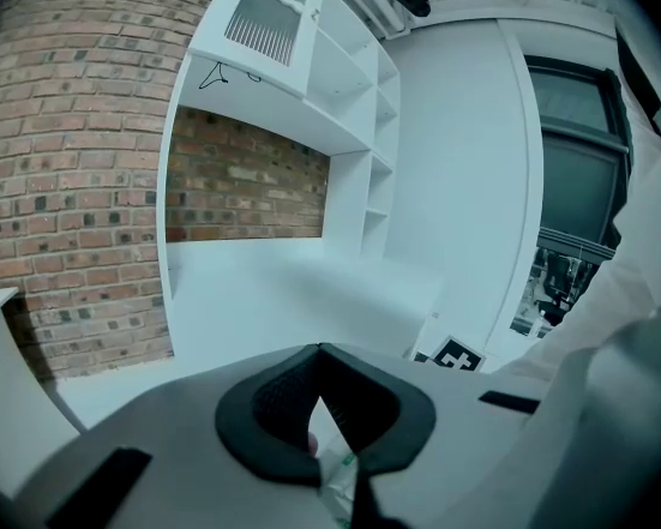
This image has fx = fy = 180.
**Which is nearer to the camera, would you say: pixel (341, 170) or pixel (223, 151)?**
pixel (223, 151)

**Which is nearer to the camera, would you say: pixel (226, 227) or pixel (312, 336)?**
pixel (312, 336)

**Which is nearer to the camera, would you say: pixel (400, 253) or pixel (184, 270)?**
pixel (184, 270)

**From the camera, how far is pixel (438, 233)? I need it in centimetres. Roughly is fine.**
~102 centimeters

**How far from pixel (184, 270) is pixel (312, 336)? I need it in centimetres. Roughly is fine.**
~43 centimeters

